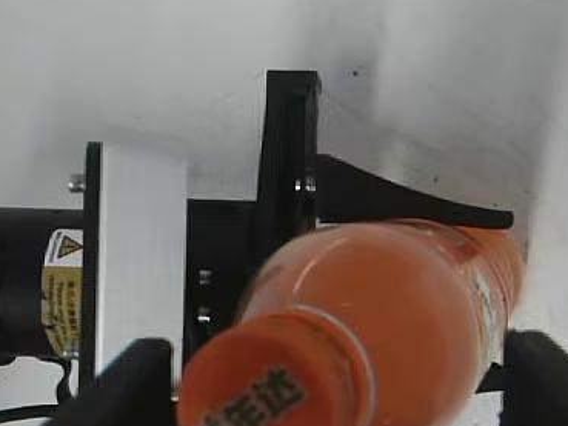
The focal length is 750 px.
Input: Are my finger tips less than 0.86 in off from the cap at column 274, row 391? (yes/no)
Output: Yes
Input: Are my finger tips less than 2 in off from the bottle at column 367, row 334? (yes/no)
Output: Yes
